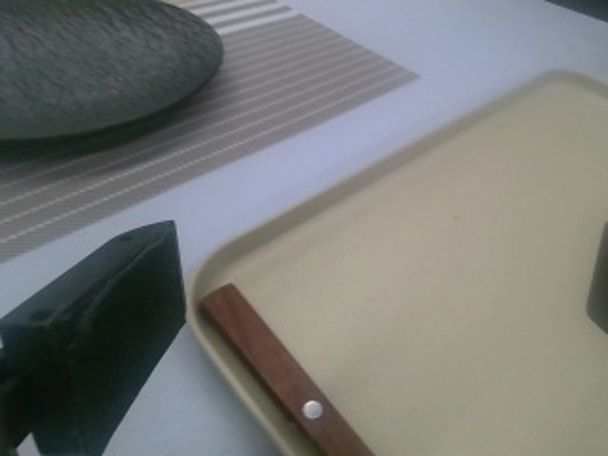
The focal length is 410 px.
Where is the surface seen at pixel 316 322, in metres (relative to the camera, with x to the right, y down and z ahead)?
(0.006, 0.040, 0.176)

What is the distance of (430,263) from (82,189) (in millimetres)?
183

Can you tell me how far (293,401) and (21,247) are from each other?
145 millimetres

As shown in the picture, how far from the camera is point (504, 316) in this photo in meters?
0.182

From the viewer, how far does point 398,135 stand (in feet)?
0.925

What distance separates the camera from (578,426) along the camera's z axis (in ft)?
0.489

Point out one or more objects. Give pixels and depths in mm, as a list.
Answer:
- knife (282,375): 147 mm
- plate (63,61): 299 mm
- woven-looking striped placemat (225,105): 288 mm
- tray (472,285): 192 mm

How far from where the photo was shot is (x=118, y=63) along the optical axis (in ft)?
0.982

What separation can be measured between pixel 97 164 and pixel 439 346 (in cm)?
20.3

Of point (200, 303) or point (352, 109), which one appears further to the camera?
point (352, 109)

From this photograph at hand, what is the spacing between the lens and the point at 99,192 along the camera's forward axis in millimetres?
224

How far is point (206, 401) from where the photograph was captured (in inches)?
6.05

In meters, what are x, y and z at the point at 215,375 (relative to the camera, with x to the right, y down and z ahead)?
(-0.033, 0.056, 0.161)

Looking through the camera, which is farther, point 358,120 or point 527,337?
point 358,120

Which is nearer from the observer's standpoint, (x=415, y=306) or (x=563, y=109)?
(x=415, y=306)

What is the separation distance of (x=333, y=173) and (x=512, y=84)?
0.215m

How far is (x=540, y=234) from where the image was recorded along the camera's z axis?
21.7 cm

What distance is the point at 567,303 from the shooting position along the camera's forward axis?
0.188 metres
